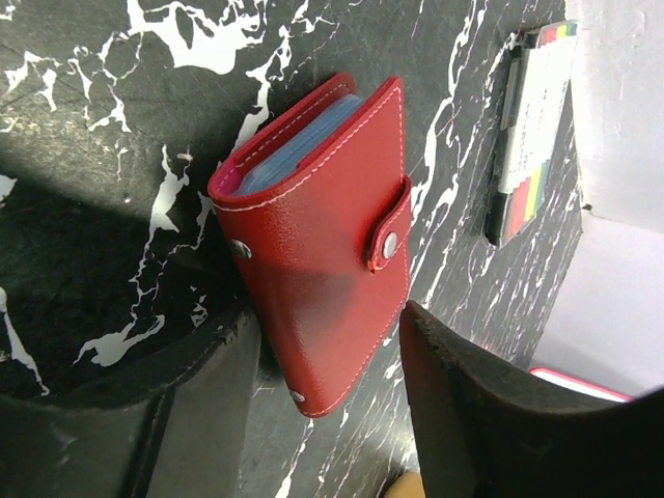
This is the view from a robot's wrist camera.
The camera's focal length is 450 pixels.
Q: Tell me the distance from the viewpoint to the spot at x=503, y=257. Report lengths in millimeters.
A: The spot at x=503, y=257 appears at a camera distance of 409mm.
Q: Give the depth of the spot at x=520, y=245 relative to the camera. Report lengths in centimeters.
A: From the viewpoint of this photo, the spot at x=520, y=245 is 44.8cm away.
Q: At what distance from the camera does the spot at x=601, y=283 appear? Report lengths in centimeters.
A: The spot at x=601, y=283 appears at a camera distance of 82.4cm.
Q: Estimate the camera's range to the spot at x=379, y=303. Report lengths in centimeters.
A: From the viewpoint of this photo, the spot at x=379, y=303 is 17.4cm away.
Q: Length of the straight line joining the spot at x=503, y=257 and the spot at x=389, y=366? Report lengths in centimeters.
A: The spot at x=503, y=257 and the spot at x=389, y=366 are 19.8cm apart.
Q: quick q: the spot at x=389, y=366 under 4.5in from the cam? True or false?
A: false
